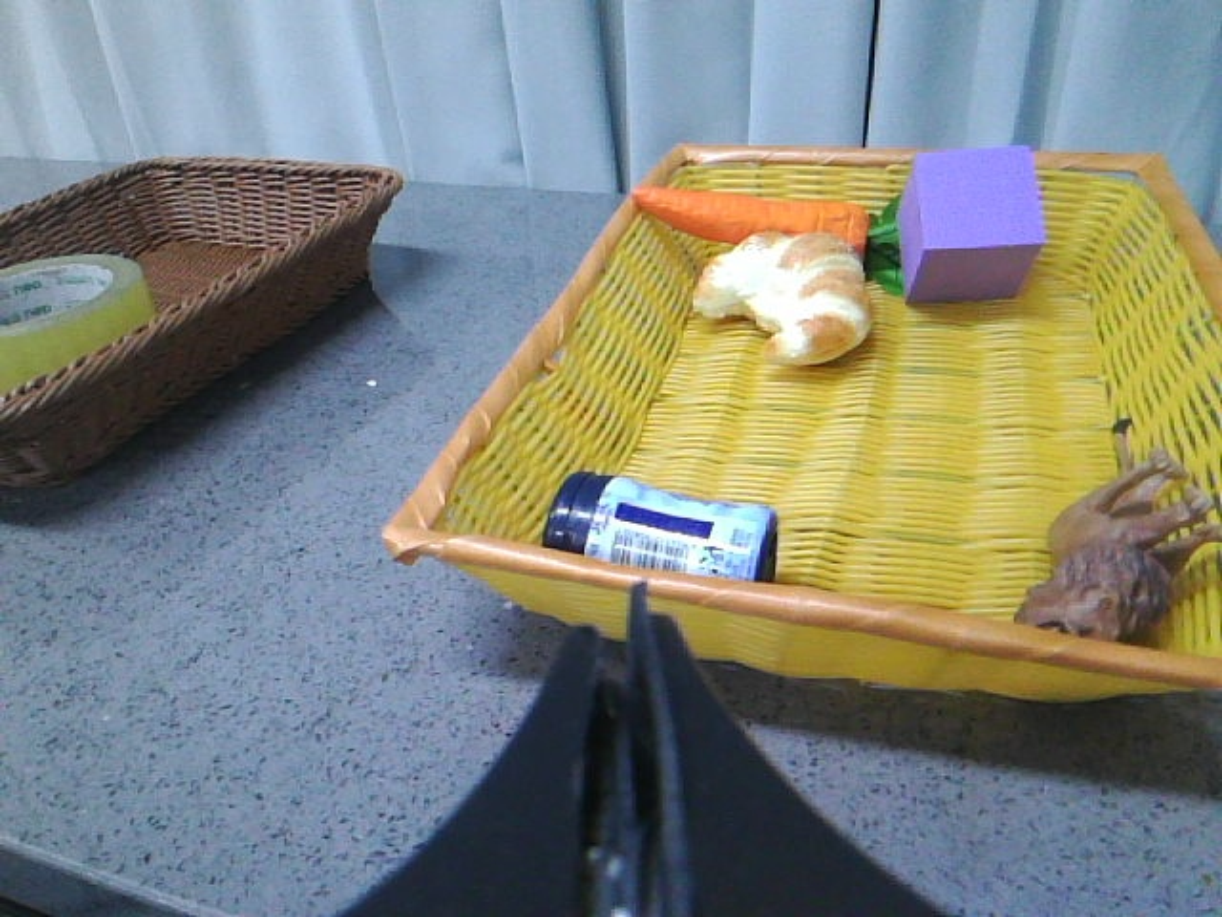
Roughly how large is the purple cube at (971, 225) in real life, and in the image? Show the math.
Real size ~ 8.0 cm
Edges: (967, 149), (976, 299)
Size in the image = sqrt((976 - 967)**2 + (299 - 149)**2) = 150 px
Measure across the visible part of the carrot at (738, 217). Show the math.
Real size ~ 12.8 cm
Edges: (644, 210), (867, 228)
Size in the image = sqrt((867 - 644)**2 + (228 - 210)**2) = 224 px
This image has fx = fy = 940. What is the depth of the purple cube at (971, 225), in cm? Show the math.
Distance from the camera = focal length * real size / size in the image = 940 * 8.0 / 150 = 50.1 cm
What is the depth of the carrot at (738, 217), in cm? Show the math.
Distance from the camera = focal length * real size / size in the image = 940 * 12.8 / 224 = 53.7 cm
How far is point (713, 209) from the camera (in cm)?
53.0
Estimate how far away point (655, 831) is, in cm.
7.8
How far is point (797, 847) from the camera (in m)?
0.068
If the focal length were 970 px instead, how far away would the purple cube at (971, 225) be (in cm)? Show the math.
Distance from the camera = focal length * real size / size in the image = 970 * 8.0 / 150 = 51.7 cm
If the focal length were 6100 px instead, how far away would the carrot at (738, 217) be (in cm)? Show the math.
Distance from the camera = focal length * real size / size in the image = 6100 * 12.8 / 224 = 348.6 cm
